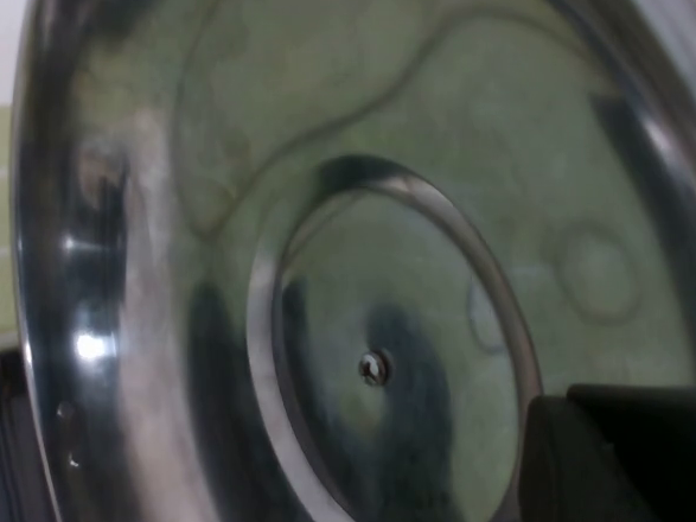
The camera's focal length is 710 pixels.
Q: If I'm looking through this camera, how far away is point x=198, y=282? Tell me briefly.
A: 21.1 cm.
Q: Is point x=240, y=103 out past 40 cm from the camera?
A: no
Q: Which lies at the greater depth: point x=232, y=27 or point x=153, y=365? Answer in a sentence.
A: That would be point x=153, y=365.
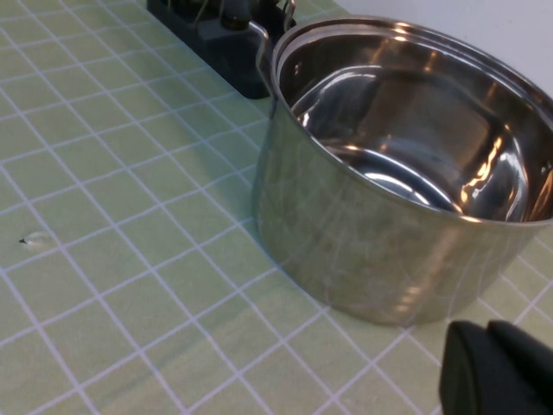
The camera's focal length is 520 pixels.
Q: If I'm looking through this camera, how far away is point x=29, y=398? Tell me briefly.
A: 29.3 cm.
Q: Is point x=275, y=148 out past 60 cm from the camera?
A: no
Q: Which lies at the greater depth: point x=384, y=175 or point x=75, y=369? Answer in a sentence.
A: That would be point x=384, y=175.
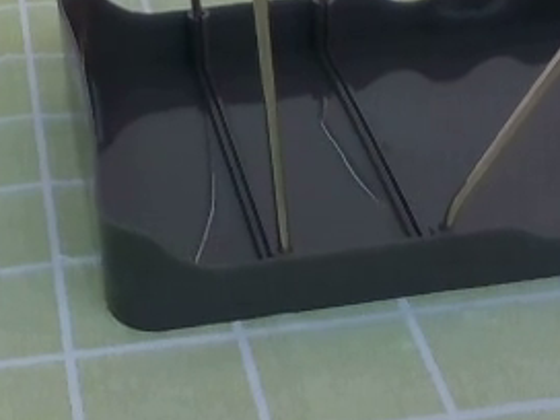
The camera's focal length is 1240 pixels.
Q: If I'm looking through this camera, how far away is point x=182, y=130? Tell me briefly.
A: 46.1 cm.
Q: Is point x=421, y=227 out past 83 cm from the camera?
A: no
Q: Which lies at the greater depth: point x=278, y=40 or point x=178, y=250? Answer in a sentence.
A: That would be point x=278, y=40.
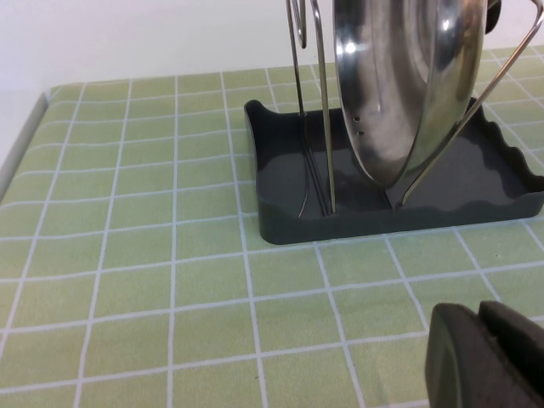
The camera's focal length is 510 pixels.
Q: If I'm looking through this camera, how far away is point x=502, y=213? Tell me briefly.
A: 38.2 cm.
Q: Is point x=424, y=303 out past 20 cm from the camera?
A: yes
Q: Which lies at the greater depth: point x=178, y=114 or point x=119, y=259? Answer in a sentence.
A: That would be point x=178, y=114.
